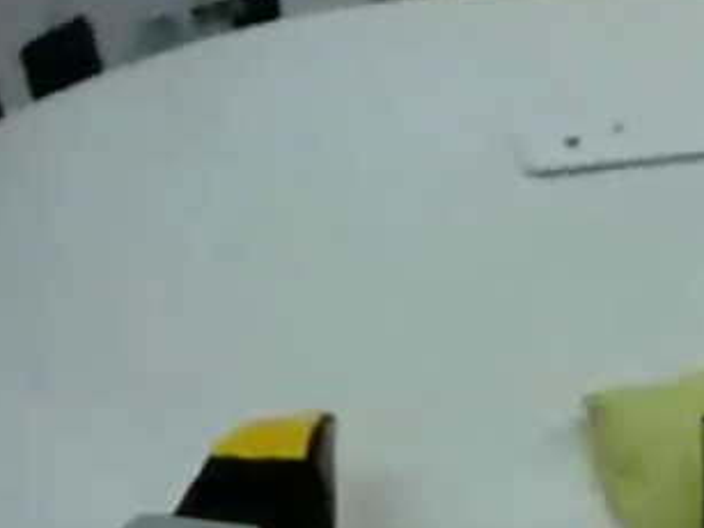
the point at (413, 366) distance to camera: 17 centimetres
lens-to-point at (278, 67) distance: 52 centimetres
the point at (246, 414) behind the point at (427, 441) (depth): 3 centimetres
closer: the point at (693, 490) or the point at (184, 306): The point at (693, 490)
